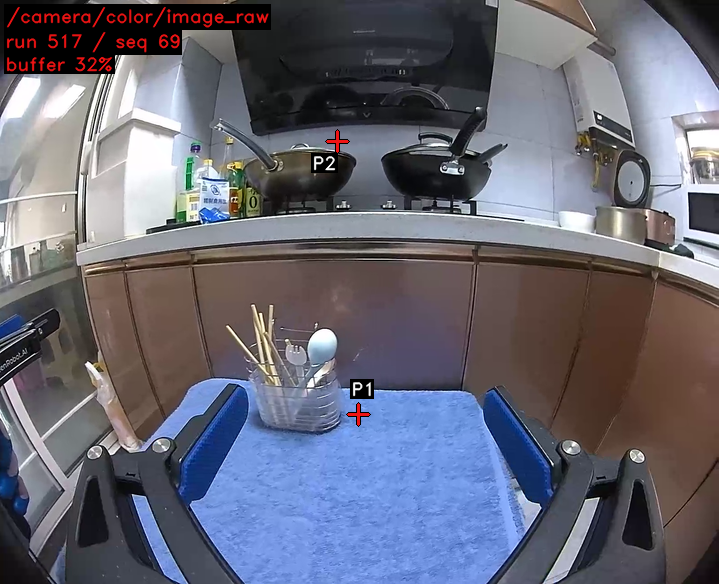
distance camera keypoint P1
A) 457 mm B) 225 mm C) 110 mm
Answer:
A
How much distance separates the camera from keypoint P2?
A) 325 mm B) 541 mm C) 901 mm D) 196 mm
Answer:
C
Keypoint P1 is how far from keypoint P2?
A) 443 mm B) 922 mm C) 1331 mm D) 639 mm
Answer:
B
